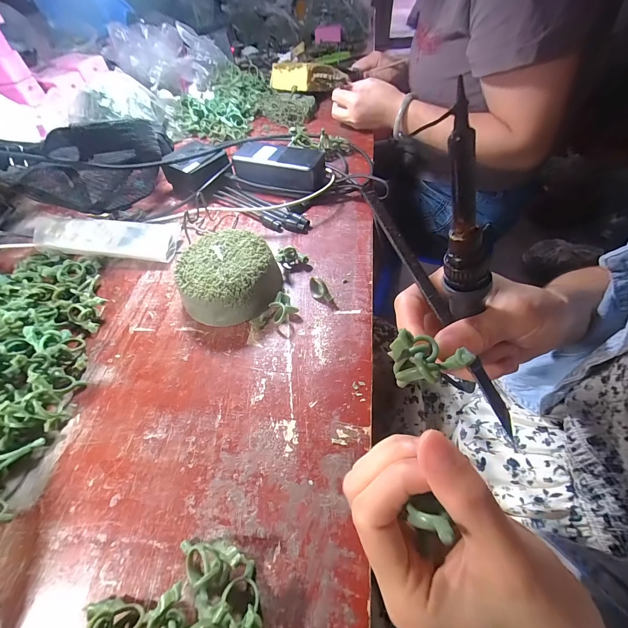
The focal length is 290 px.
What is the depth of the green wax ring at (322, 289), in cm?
31.8
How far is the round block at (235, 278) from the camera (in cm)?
32.2
